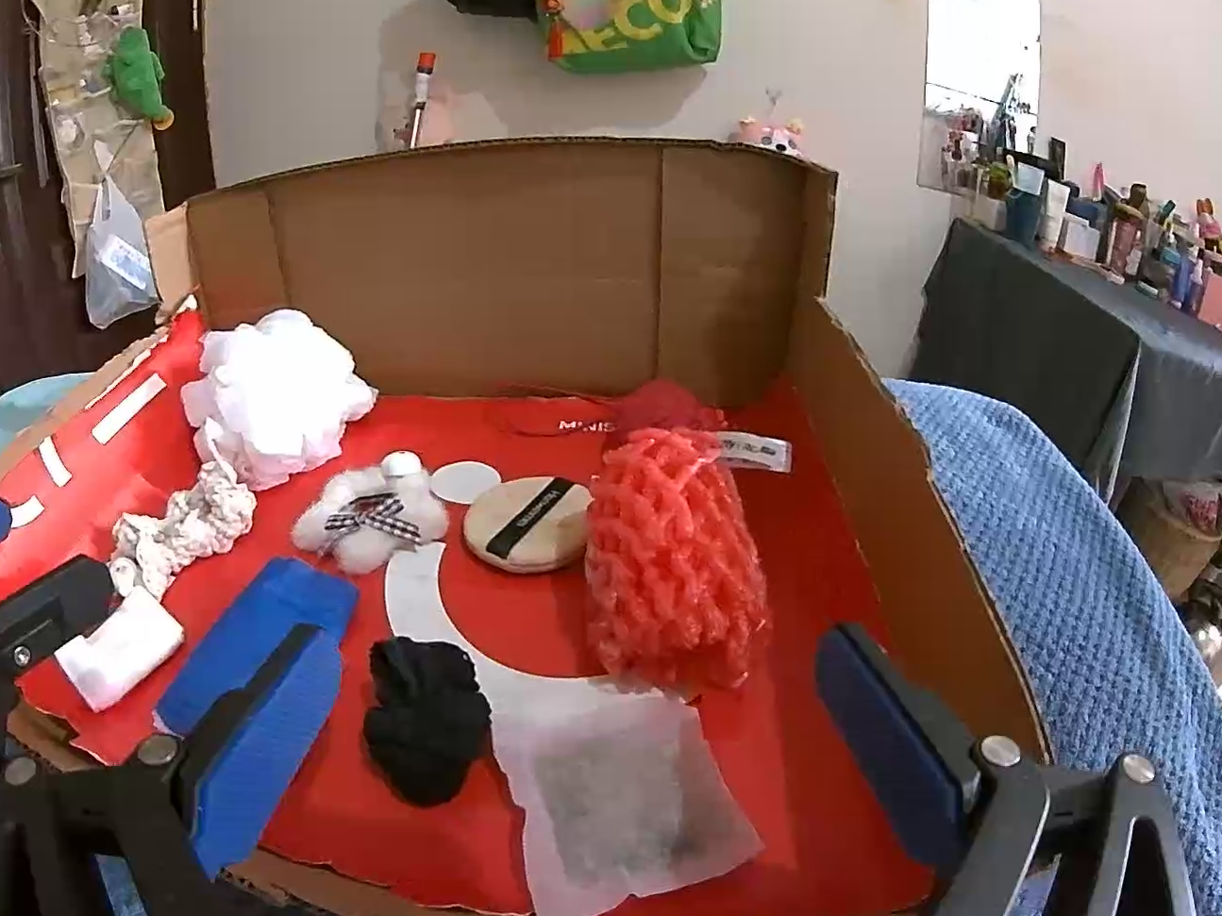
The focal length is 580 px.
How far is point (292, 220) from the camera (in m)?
0.27
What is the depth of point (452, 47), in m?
0.98
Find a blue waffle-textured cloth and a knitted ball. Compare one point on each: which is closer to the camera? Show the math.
Blue waffle-textured cloth: at (1028, 521), depth ≈ 22.0 cm
Knitted ball: at (671, 555), depth ≈ 14.8 cm
Compare the depths: 14.8 < 22.0
Closer: knitted ball
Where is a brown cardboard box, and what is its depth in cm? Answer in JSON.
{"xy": [572, 265], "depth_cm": 27.0}
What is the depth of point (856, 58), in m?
0.85
